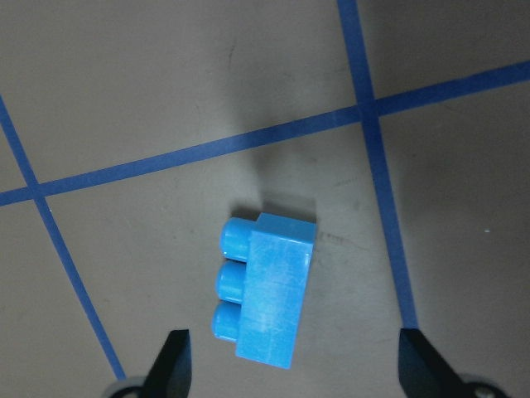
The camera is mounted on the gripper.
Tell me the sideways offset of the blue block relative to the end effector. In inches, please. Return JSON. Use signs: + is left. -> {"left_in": 0.6}
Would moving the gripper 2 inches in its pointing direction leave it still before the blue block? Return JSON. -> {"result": true}
